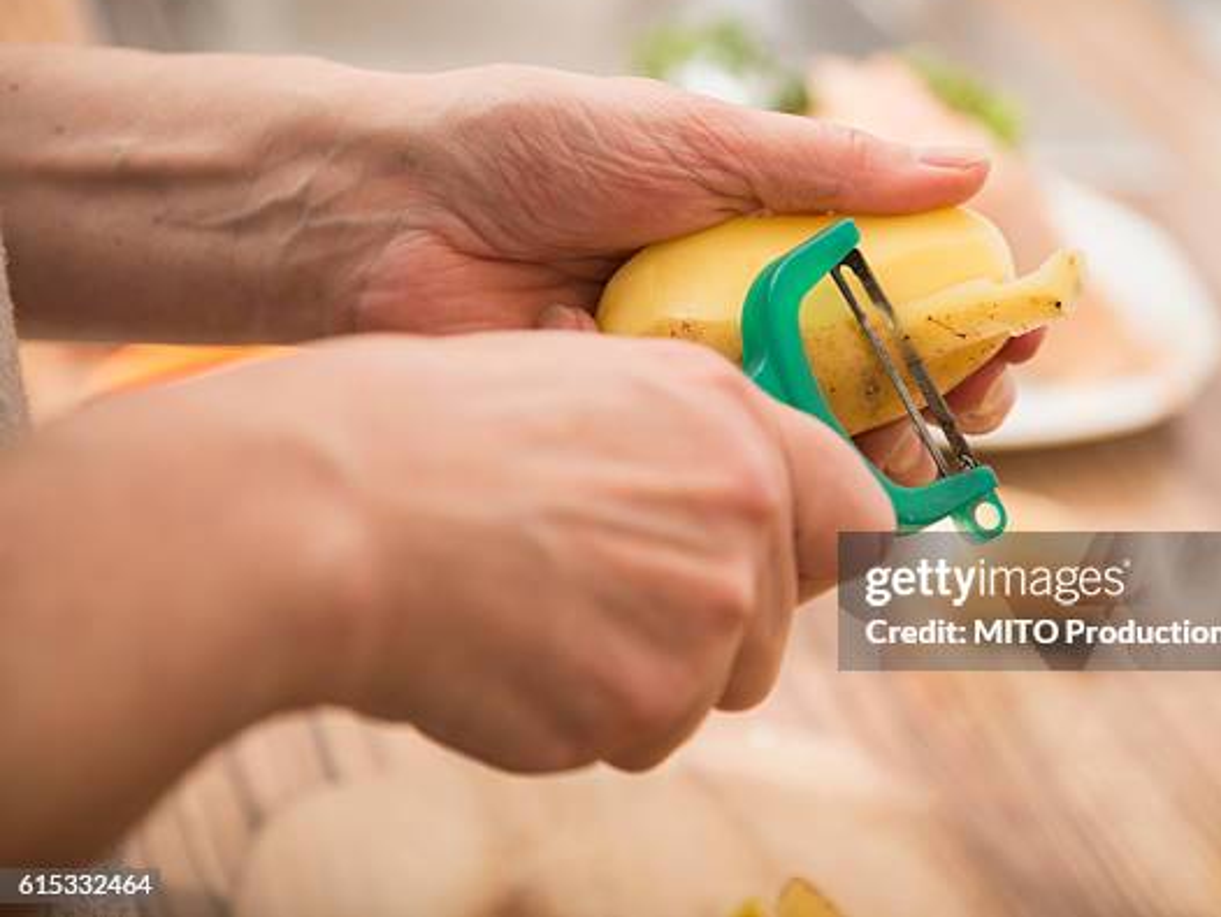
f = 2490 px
How far is the peeled potato near (908, 265) away from the vegetable peeler near (806, 395)?
~4.4 cm
how long is the peeled potato near (908, 265) actually, not in the image
I'd guess 10.2 cm.
Am I right that the peeled potato near (908, 265) is wider than 6 cm? (Y/N)
N
what is distance of the vegetable peeler near (806, 395) to the camera
Depth: 51.8 cm.
